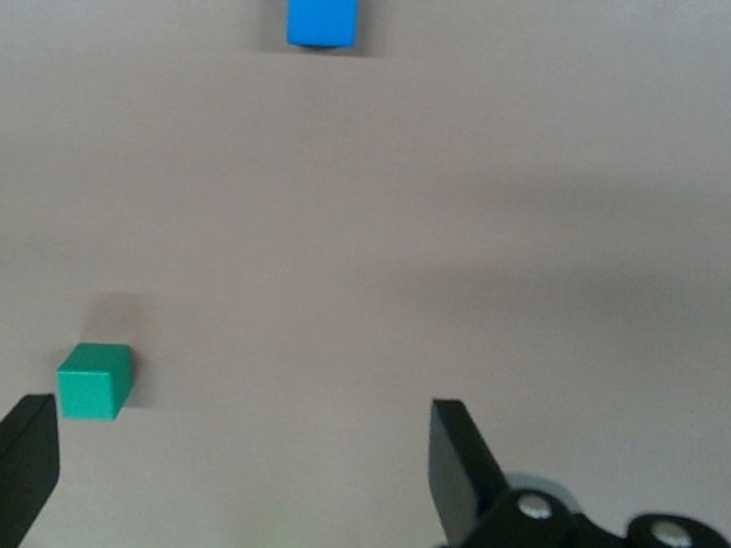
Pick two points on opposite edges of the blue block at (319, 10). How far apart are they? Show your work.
Actual span ≈ 4.8 cm
Endpoints: (289, 9), (357, 12)
Span in the image = √((357 - 289)² + (12 - 9)²) = 68 px
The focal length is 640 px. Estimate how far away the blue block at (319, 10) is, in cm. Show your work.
Distance from the camera = focal length × actual span / span in the image = 640 × 4.8 / 68 = 45.2 cm
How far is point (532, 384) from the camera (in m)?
0.571
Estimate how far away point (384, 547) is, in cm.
62.1
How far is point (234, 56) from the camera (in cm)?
52.1
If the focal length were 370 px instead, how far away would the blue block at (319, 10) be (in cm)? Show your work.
Distance from the camera = focal length × actual span / span in the image = 370 × 4.8 / 68 = 26.1 cm
